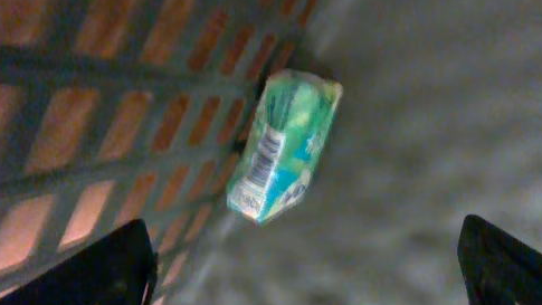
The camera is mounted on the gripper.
### how far in front of the tool tip is the green packet @ 269,180, along the approach
About 2.7 inches, forward only.

### how much to nudge the hand left or right for the green packet @ 269,180
Roughly 0.7 inches to the left.

